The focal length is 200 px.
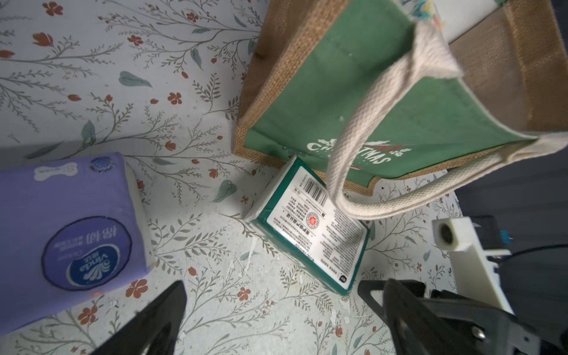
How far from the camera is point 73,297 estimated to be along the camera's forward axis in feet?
0.423

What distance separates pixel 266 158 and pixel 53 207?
0.202 m

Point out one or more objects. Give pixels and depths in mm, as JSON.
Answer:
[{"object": "dark green-and-white pack", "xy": [311, 228], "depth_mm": 223}, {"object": "bench", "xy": [185, 61], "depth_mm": 267}]

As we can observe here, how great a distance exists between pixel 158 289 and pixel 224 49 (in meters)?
0.303

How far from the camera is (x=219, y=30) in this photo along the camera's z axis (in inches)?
12.03

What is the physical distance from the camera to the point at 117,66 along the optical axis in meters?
0.229

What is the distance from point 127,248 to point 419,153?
290 millimetres

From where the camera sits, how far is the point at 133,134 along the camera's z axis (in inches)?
8.61

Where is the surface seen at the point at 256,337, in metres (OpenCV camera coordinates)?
(-0.031, 0.167, 0.222)

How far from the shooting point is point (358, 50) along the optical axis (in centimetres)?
10.6

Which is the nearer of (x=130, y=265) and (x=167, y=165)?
(x=130, y=265)

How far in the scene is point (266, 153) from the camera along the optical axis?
0.280 m

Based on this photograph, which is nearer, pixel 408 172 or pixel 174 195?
pixel 174 195

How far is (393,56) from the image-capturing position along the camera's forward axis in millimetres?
101

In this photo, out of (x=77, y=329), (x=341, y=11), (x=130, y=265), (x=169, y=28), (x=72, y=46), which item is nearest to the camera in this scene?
(x=341, y=11)

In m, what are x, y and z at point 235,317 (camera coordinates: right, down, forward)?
(-0.053, 0.144, 0.218)

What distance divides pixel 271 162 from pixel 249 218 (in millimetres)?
92

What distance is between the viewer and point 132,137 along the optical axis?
0.218 m
